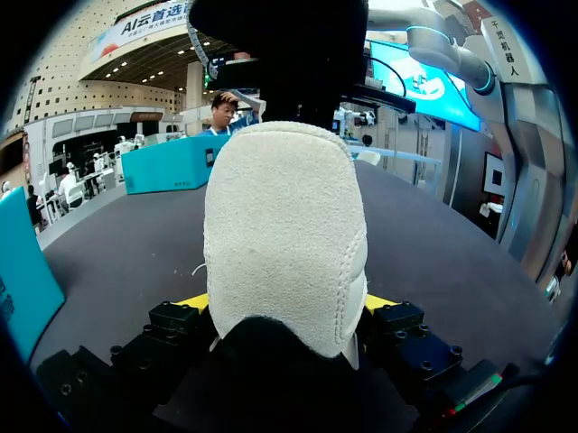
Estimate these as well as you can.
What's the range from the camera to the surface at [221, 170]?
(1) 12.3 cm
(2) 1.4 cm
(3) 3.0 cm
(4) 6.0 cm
(4)
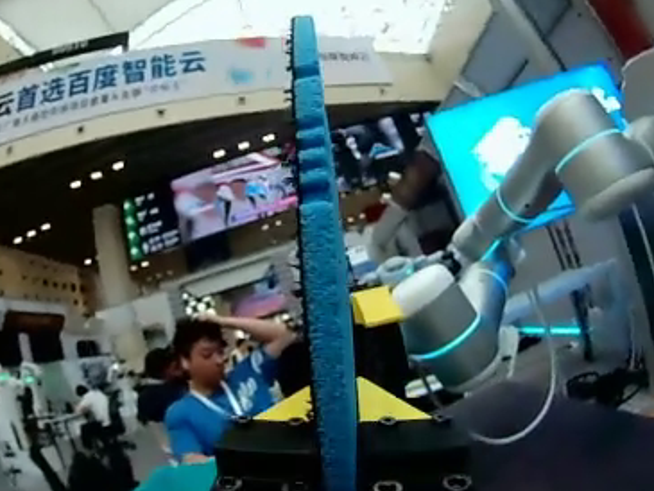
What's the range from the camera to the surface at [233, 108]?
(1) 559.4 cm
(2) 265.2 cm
(1)
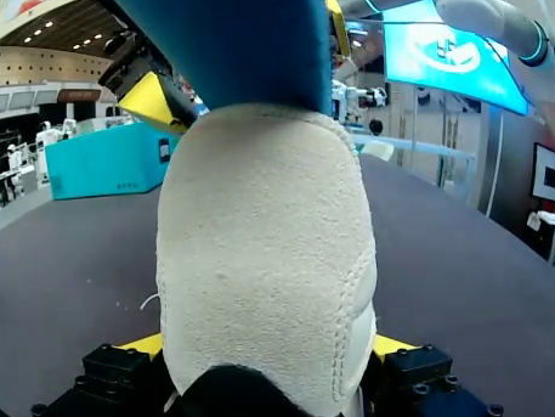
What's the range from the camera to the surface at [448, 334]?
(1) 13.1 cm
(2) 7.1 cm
(1)
